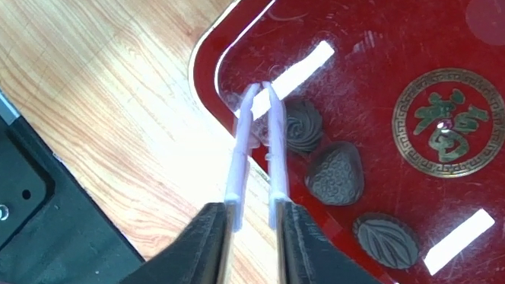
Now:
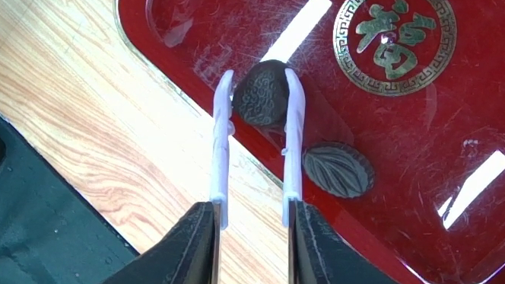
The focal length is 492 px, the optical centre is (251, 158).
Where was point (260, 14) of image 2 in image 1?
[325, 89]
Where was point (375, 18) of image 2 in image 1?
[433, 105]
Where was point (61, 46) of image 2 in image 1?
[124, 95]
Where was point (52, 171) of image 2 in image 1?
[100, 214]
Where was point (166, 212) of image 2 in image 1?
hidden
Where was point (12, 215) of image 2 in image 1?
[53, 253]
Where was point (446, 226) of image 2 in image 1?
out of view
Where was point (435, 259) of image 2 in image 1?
out of view
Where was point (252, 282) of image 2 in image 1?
out of view
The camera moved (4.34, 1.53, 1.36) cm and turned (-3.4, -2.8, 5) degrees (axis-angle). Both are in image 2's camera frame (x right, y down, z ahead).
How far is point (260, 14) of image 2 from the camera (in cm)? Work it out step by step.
Match in image 1: (325, 89)
Lens distortion: small
Corrected for the turn = (325, 89) rotated by (3.4, 2.8, -5) degrees = (343, 51)
Parallax in x = 343 − 260 = 83 px
Pixels from centre = 343 − 251 = 92 px
Depth = (focal length × move right − pixels from centre × move ahead) / parallax = (492 × 4.34 − 92 × 1.36) / 83 = (2135.28 − 125.12) / 83 = 2010.16 / 83 = 24.2 cm
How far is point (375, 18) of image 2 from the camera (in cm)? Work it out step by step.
Match in image 1: (433, 105)
Lens distortion: small
Corrected for the turn = (433, 105) rotated by (3.4, 2.8, -5) degrees = (456, 57)
Parallax in x = 456 − 375 = 81 px
Pixels from centre = 456 − 251 = 205 px
Depth = (focal length × move right − pixels from centre × move ahead) / parallax = (492 × 4.34 − 205 × 1.36) / 81 = (2135.28 − 278.8) / 81 = 1856.48 / 81 = 22.9 cm
